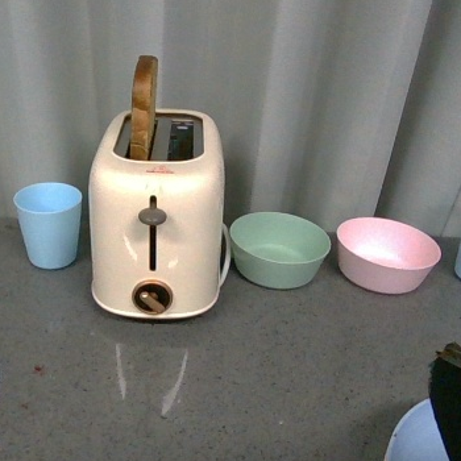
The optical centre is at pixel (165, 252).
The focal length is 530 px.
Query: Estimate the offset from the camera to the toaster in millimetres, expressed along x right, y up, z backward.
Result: (-4, -6, -490)
